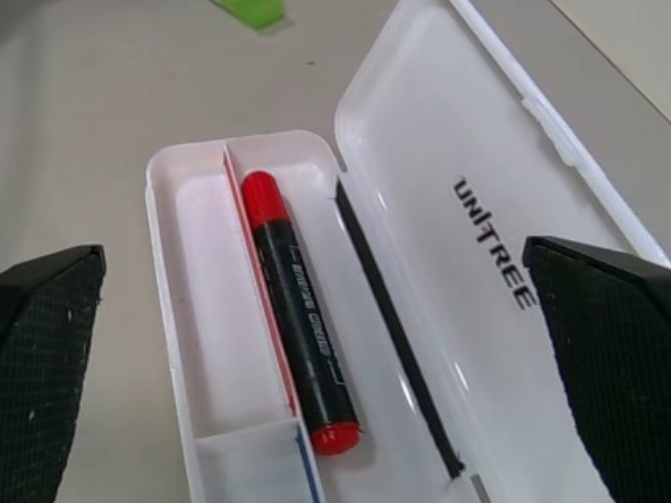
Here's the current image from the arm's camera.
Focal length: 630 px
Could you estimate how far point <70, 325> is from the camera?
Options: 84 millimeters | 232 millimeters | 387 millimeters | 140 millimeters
84 millimeters
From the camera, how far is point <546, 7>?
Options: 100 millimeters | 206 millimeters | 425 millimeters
425 millimeters
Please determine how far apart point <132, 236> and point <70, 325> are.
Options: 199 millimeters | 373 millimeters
199 millimeters
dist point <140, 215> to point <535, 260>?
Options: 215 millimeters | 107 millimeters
215 millimeters
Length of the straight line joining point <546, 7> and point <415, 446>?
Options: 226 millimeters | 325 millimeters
325 millimeters
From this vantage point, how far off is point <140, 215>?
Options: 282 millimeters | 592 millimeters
282 millimeters
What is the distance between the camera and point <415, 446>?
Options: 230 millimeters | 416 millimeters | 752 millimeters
230 millimeters
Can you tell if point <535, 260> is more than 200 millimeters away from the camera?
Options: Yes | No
No
